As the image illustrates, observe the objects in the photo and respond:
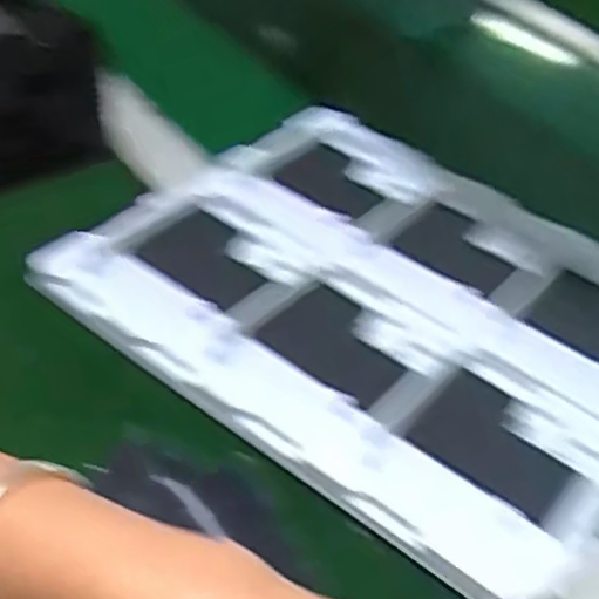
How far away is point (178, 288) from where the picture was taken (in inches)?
18.15

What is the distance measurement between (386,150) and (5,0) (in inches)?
11.24

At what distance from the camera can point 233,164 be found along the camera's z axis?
1.858ft

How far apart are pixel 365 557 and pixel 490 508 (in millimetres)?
64

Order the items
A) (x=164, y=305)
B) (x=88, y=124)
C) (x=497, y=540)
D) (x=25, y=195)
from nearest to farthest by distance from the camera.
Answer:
(x=497, y=540) < (x=164, y=305) < (x=25, y=195) < (x=88, y=124)

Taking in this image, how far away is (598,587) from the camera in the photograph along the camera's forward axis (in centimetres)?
34.6

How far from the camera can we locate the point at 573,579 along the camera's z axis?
347 mm

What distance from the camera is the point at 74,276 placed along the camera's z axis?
447 mm

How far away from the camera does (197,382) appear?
402 mm

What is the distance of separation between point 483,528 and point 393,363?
0.12 m

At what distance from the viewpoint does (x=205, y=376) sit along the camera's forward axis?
1.327 feet

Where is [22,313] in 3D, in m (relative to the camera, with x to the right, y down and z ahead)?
(-0.157, 0.008, 0.443)

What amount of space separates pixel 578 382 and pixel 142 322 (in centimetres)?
24.5

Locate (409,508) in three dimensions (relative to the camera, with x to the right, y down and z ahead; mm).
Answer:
(52, 99, 365)

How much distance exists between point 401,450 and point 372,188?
0.832 ft

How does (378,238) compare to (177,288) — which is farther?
(378,238)

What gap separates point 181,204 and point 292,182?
3.31 inches

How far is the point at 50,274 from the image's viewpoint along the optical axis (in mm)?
444

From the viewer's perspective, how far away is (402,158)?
61.3 cm

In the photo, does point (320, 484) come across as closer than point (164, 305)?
Yes

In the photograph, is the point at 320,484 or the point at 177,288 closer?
the point at 320,484

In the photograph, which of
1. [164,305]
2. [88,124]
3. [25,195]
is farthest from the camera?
[88,124]

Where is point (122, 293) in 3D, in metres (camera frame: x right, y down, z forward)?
(-0.101, -0.003, 0.448)
